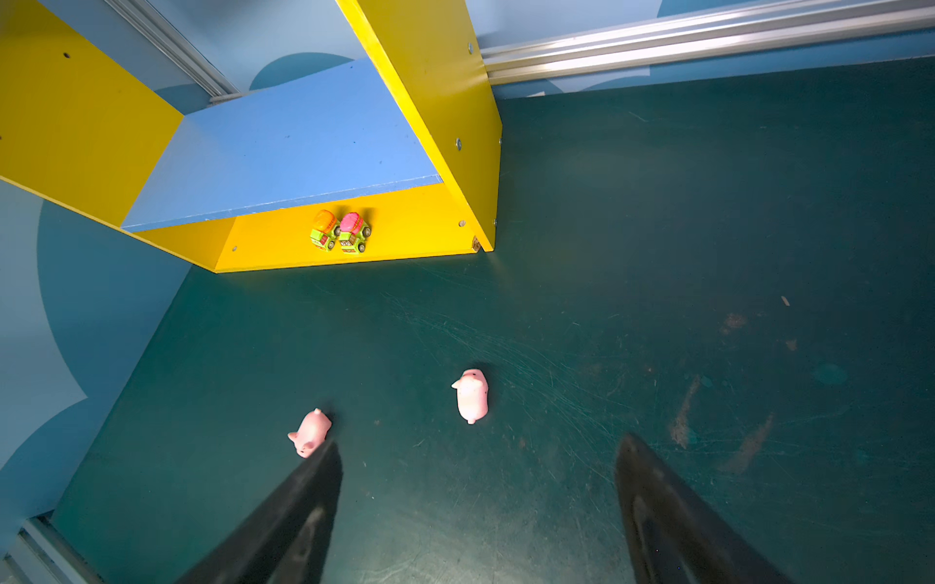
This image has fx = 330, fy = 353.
axial distance tip to the small pink plastic pig located at (472,384)	18 cm
